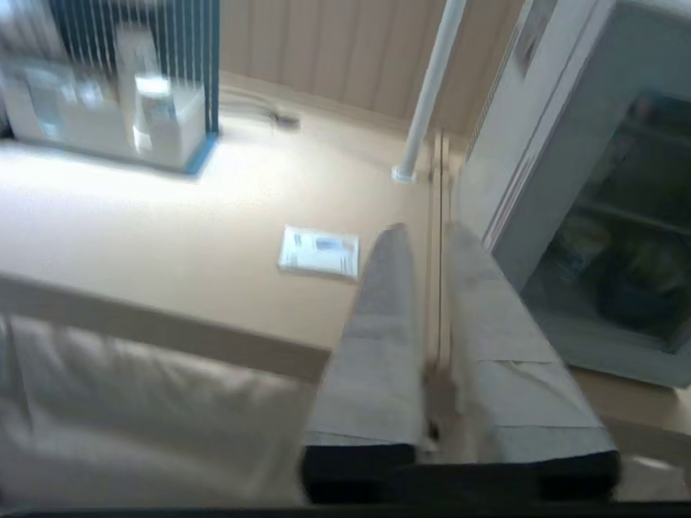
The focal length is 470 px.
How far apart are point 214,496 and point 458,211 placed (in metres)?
0.767

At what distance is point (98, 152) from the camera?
0.850m

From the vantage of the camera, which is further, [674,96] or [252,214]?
[252,214]

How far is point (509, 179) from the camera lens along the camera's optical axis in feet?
1.820

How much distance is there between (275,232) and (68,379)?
54.8cm

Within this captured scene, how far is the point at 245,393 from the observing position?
93.8 cm

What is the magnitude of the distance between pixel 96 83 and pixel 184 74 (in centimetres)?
14.6

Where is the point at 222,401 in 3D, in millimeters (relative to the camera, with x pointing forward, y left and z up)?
(946, 241, -283)

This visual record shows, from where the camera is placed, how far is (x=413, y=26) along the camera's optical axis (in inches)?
39.92

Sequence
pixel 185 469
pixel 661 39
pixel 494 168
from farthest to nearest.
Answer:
pixel 185 469 → pixel 494 168 → pixel 661 39

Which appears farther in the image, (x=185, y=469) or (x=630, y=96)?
(x=185, y=469)

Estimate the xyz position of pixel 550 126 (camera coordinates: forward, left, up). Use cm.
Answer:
(46.2, -20.8, 13.5)

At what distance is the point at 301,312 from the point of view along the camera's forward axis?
2.210 feet

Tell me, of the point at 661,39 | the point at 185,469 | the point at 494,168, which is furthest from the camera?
the point at 185,469

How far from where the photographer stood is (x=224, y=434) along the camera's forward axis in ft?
3.192

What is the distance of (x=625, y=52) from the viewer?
0.403 meters

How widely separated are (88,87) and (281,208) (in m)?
0.362

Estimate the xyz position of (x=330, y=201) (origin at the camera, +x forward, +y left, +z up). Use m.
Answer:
(0.893, 0.028, 0.109)

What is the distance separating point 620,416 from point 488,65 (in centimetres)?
77.4

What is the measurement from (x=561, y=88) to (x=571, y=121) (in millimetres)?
37

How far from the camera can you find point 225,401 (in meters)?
0.945

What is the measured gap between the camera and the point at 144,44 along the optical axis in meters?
0.798

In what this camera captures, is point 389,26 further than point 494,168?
Yes
